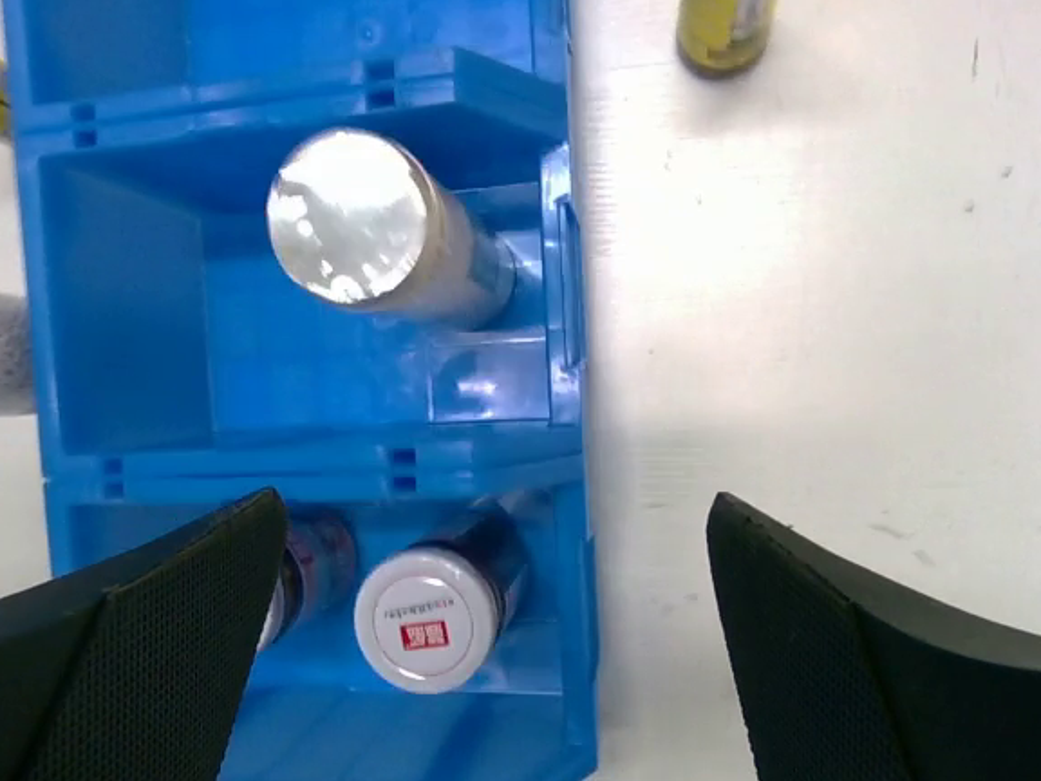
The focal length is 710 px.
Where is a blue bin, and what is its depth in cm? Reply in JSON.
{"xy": [201, 382], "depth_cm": 40.5}
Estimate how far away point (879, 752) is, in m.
0.08
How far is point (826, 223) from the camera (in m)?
0.35
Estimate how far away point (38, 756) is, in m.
0.07
